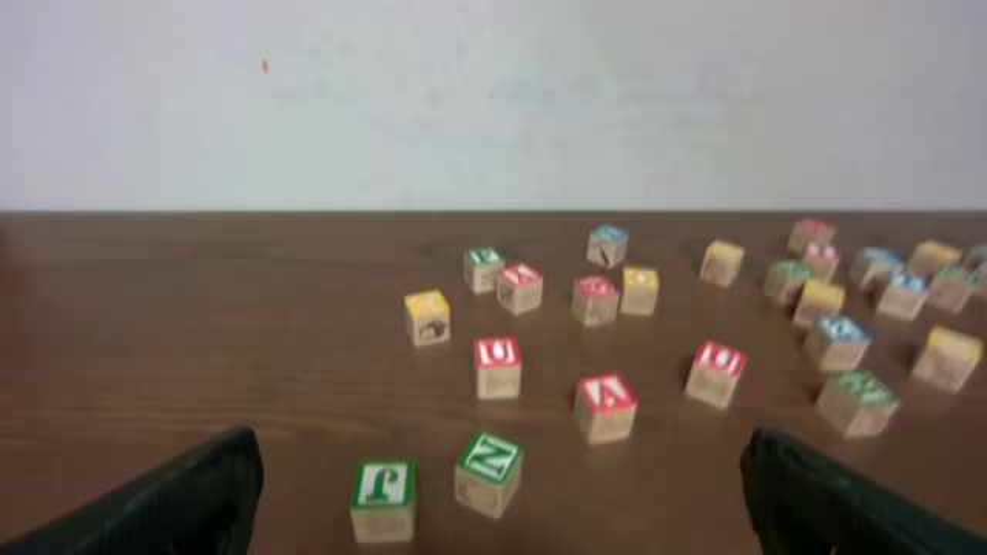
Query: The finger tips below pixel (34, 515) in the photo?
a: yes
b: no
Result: b
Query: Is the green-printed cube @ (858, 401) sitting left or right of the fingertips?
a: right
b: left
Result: a
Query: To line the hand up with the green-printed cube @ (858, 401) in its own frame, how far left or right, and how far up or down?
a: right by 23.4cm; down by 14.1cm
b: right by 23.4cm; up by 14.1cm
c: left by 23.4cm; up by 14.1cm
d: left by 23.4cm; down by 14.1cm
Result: a
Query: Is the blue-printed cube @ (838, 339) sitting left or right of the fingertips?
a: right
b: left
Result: a
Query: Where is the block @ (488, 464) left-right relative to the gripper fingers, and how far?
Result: Left by 0.4cm.
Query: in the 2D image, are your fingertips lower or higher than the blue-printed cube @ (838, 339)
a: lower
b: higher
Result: a
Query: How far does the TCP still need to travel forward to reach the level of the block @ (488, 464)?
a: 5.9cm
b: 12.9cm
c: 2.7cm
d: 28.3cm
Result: b
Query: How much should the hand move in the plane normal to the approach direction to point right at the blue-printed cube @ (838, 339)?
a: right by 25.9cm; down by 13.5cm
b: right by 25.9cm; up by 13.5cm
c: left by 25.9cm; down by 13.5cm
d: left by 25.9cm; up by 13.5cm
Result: a
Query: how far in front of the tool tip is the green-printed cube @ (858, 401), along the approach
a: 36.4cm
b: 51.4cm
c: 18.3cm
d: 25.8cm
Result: c
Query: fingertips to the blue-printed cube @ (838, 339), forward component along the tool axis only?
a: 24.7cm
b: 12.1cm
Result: a
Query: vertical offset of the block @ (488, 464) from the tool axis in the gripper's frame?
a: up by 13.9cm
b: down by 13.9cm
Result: b
